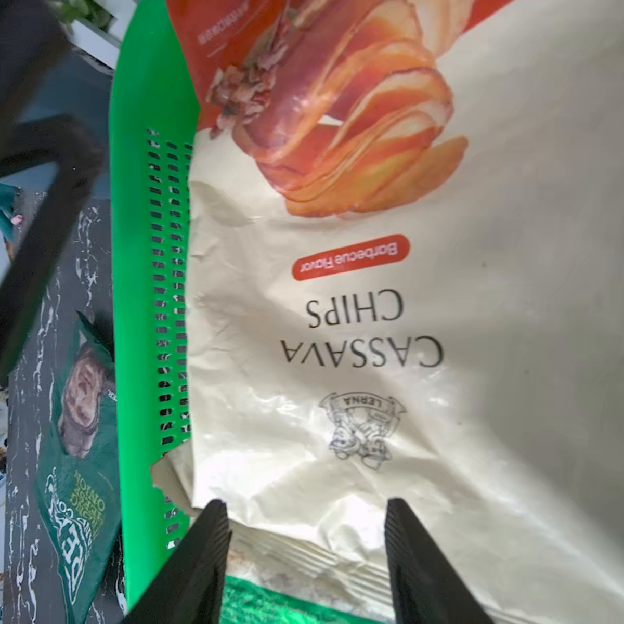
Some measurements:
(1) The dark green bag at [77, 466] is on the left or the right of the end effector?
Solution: left
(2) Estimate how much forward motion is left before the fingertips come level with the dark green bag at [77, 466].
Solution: 201 mm
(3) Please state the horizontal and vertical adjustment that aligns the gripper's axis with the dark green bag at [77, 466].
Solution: left: 247 mm / down: 212 mm
